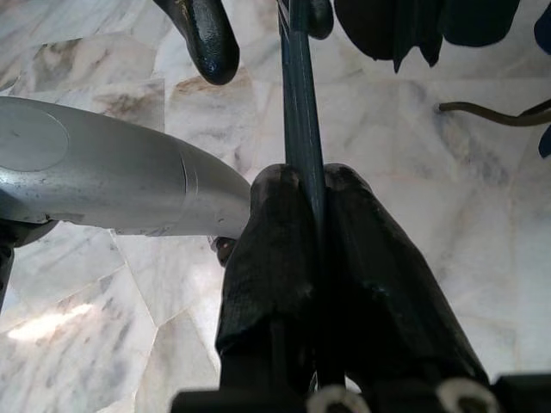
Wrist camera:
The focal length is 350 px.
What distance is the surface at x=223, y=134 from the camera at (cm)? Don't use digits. One hundred eleven centimetres.
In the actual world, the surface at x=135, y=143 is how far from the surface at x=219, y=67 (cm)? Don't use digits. Fifteen centimetres.
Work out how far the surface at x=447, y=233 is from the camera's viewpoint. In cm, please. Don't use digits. Seventy-eight centimetres.
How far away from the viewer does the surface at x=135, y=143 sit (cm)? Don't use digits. Twenty-seven centimetres.
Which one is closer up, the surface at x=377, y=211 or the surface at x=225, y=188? The surface at x=377, y=211.
